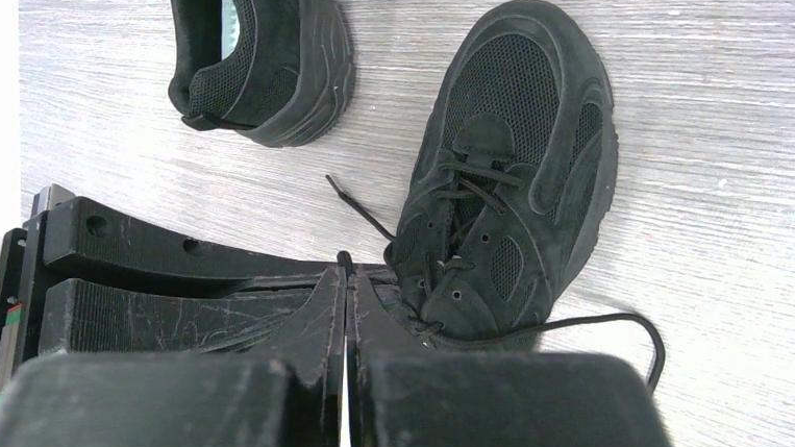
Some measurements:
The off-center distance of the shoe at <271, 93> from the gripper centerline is 2.0 in to the left.
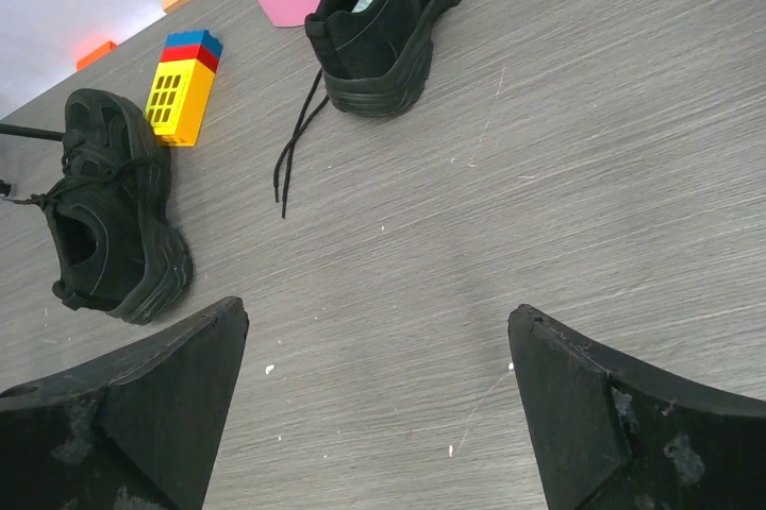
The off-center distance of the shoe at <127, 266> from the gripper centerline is 9.7 in to the left.
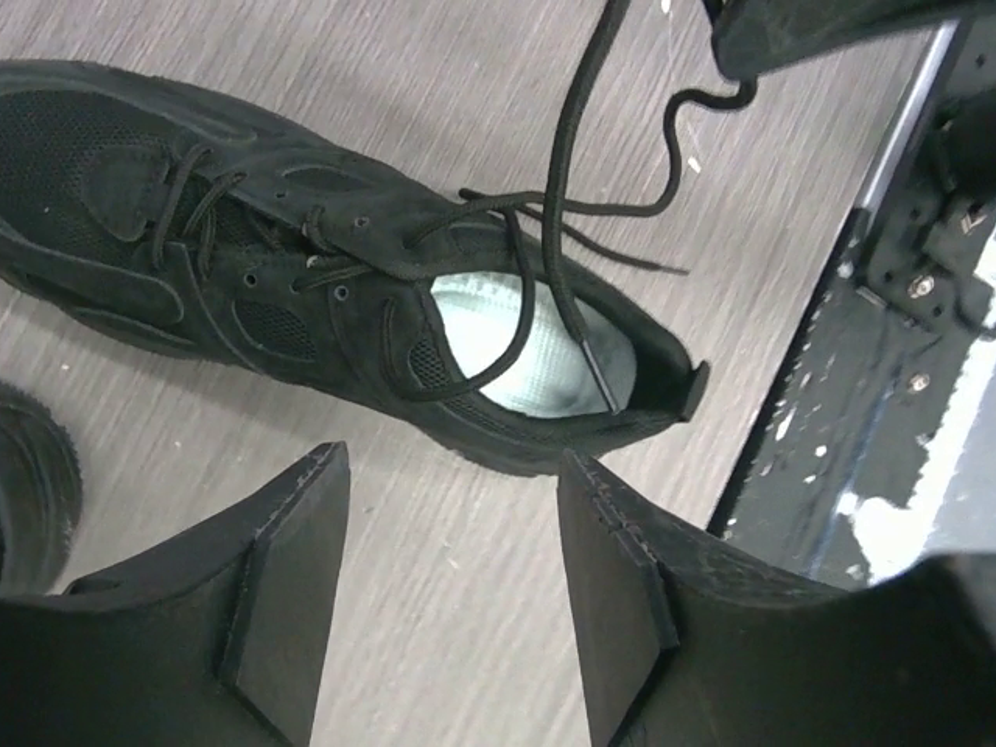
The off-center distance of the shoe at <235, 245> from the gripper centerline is 2.7 in to the left.
